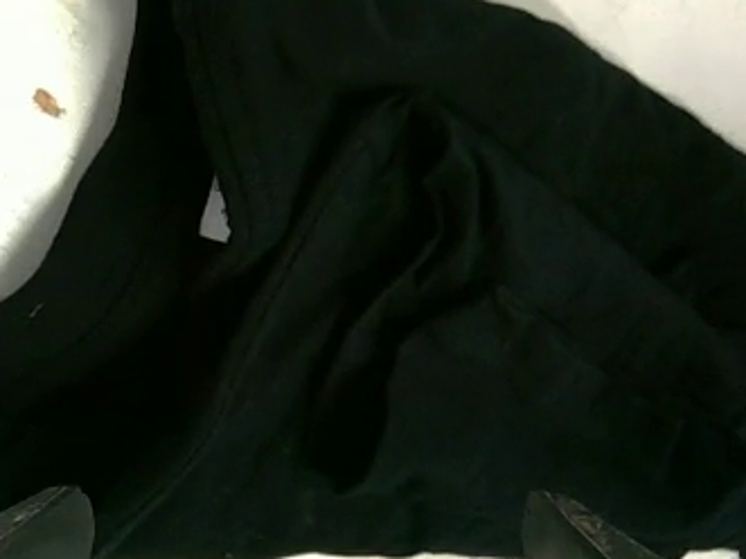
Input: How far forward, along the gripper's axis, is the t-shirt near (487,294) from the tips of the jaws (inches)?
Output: 3.5 in
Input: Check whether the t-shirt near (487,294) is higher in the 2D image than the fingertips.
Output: Yes
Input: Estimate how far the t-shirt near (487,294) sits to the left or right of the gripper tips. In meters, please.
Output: Right 0.045 m
